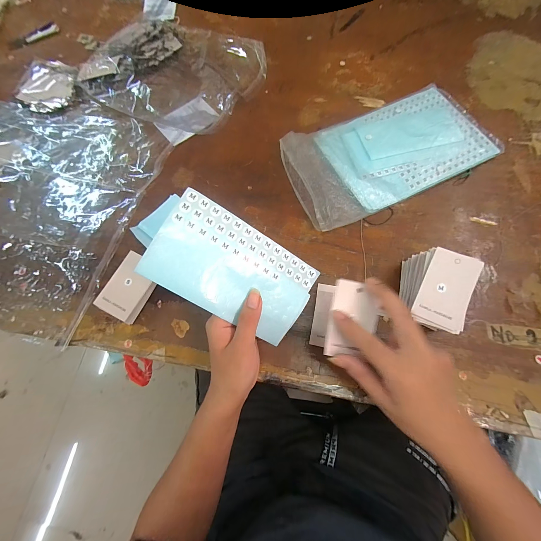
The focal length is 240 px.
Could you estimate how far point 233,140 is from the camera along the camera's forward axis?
404 millimetres

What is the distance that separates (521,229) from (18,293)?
696mm

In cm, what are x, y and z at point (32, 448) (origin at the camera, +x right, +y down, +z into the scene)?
(-84.0, 62.7, 84.5)

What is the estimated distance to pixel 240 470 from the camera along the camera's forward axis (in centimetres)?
37.0

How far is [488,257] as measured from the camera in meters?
0.33

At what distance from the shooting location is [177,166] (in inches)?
15.36

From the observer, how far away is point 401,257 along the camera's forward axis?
0.33 metres

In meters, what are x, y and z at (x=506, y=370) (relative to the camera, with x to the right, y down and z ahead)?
(0.282, 0.119, 0.287)

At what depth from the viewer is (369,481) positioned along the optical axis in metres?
0.38

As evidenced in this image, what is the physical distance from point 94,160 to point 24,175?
110 mm

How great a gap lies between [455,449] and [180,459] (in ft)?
0.89

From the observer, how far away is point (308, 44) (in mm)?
468

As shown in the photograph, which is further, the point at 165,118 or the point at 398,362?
the point at 165,118

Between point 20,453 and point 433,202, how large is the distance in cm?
141.6

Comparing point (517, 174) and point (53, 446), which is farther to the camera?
point (53, 446)

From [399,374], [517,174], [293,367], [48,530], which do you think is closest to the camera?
[399,374]

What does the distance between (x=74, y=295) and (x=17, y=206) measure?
0.609 ft

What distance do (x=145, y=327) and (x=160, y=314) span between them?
0.92 inches

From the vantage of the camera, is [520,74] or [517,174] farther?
[520,74]

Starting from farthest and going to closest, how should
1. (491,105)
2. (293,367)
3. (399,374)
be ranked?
(491,105), (293,367), (399,374)

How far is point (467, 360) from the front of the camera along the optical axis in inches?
11.47

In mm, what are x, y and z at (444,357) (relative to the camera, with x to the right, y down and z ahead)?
(152, 75, 208)

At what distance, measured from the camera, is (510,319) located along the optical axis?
0.30 m
